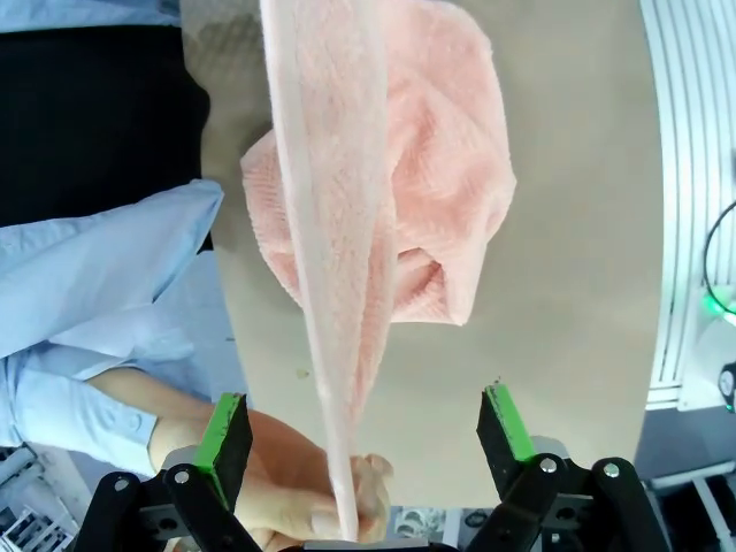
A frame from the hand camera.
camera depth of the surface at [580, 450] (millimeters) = 518
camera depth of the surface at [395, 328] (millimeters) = 529
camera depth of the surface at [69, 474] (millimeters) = 2623
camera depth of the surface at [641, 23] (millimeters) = 342
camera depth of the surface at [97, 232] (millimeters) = 365
